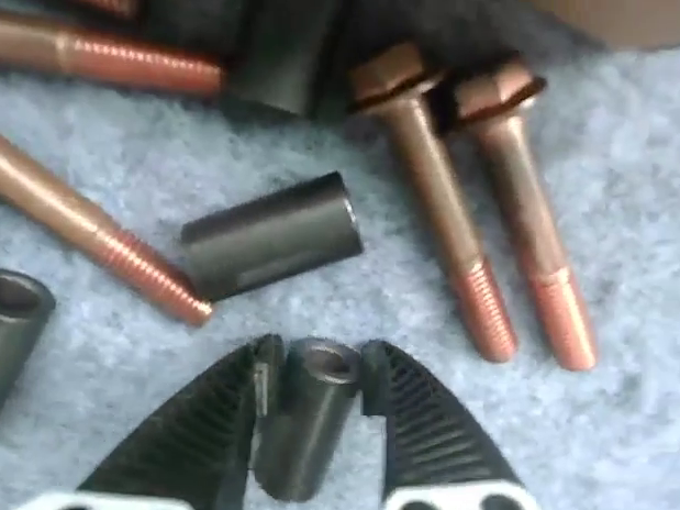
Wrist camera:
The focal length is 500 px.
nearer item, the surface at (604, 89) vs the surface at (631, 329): surface at (604, 89)
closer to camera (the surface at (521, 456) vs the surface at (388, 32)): surface at (388, 32)
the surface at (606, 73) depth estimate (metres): 0.11
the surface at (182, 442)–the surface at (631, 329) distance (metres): 0.11
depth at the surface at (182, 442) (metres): 0.09
